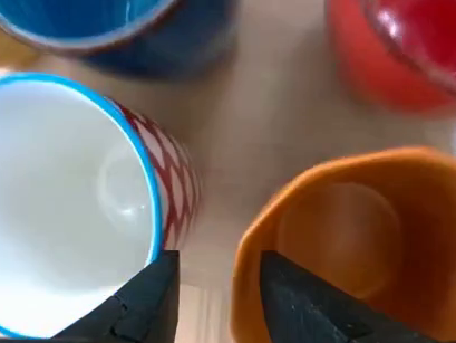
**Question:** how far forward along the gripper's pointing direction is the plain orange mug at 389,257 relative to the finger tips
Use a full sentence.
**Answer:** The fingertips would come level with the plain orange mug at 389,257 after a forward move of 6.0 centimetres.

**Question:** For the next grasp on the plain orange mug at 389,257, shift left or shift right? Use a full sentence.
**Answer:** Compared with the jaws, the plain orange mug at 389,257 is off to the right.

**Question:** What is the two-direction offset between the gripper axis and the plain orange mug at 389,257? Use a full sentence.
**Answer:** To line the gripper up with the plain orange mug at 389,257 in its own frame, it should move 8.7 centimetres right and 2.9 centimetres down.

